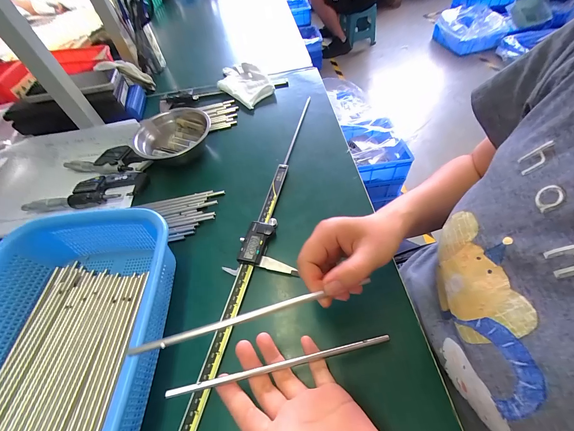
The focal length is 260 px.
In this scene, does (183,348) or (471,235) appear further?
(183,348)

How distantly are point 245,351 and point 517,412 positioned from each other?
0.189 metres

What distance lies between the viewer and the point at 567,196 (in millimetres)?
154

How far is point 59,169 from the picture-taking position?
461mm

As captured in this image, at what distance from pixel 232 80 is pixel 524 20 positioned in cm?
220.7

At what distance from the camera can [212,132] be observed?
1.629 ft

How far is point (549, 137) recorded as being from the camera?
0.176 m

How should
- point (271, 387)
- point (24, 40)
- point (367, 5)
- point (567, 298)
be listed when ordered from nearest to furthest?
point (567, 298) → point (271, 387) → point (24, 40) → point (367, 5)

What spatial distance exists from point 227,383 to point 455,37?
2.350 m

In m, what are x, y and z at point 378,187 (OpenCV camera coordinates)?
(0.371, -0.111, 1.062)

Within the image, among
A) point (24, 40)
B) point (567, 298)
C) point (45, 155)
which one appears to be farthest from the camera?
point (45, 155)

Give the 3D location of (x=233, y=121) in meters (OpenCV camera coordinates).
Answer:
(-0.102, -0.180, 0.503)

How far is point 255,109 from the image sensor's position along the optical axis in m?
0.523

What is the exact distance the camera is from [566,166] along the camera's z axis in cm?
16.2

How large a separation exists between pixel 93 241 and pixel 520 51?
2.279m

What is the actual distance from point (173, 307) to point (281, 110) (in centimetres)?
40.6

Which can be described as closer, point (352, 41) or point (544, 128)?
point (544, 128)

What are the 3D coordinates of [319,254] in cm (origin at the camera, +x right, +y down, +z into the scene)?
(2.8, 3.4, 23.0)

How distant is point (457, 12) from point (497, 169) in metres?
2.324

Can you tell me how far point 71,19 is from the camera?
956 millimetres

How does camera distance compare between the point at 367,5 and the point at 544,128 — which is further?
the point at 367,5

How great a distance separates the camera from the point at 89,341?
0.269m

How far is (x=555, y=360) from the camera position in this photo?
0.138 metres
